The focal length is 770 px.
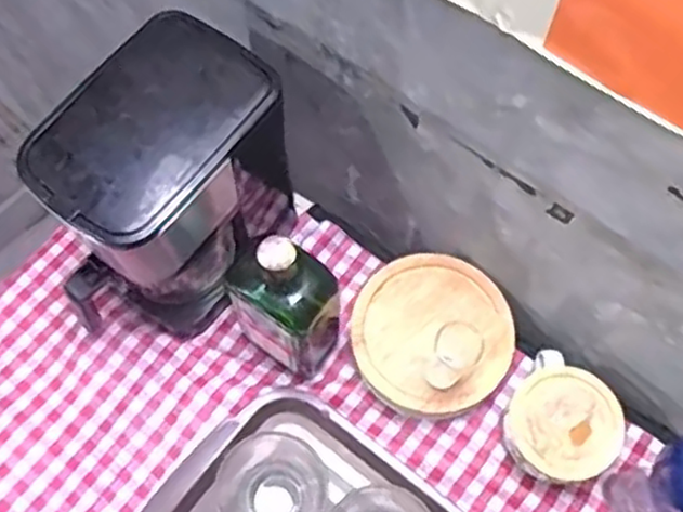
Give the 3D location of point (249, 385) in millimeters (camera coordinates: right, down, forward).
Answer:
(-92, 129, 758)

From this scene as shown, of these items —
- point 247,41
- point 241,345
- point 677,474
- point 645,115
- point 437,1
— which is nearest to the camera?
point 645,115

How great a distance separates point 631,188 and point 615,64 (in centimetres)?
10.2

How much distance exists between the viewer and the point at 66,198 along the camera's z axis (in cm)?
56.3

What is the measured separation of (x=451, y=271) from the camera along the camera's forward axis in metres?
0.751

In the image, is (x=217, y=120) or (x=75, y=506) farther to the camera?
(x=75, y=506)

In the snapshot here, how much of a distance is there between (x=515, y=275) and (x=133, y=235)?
0.353 metres

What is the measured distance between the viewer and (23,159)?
586 millimetres

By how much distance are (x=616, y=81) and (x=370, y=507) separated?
0.424m

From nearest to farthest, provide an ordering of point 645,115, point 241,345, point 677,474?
point 645,115 → point 677,474 → point 241,345

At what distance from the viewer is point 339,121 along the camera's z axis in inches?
27.73

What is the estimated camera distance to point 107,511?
711 millimetres

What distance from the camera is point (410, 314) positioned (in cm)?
73.9

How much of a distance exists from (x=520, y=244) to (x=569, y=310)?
0.081 metres

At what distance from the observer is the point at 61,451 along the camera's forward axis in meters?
0.730

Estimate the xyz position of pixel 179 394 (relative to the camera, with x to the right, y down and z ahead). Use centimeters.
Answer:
(-16.1, 13.8, 75.4)

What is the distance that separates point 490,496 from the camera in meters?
0.722

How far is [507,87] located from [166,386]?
44.1cm

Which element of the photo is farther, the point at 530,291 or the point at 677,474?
the point at 530,291

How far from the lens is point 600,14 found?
434 mm

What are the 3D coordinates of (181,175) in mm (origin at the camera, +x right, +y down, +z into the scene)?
(-123, -61, 584)

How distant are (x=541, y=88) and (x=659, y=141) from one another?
81 millimetres
